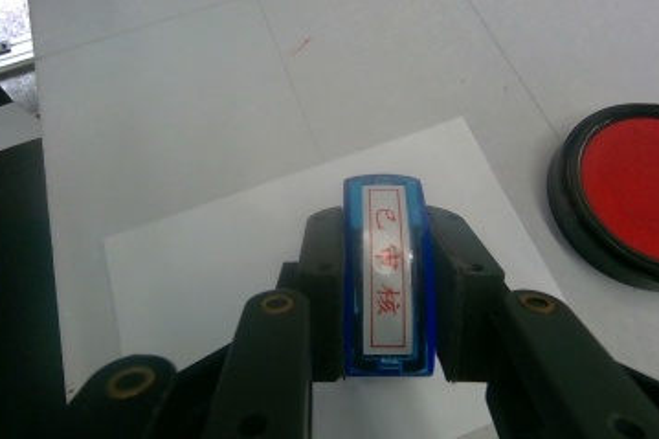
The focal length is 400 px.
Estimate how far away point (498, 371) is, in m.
0.071
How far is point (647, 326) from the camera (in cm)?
13.2
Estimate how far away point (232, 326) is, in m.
0.138
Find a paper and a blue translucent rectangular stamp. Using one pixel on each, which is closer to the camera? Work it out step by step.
Paper: at (193, 261), depth ≈ 14.6 cm
Blue translucent rectangular stamp: at (388, 259), depth ≈ 7.7 cm
Compare the depths: 7.7 < 14.6
Closer: blue translucent rectangular stamp
